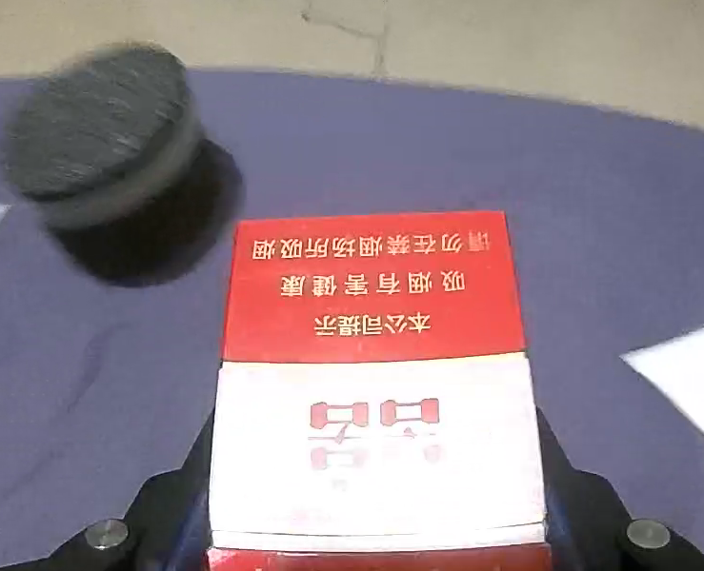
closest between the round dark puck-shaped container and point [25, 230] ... round dark puck-shaped container
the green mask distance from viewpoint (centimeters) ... Not in view
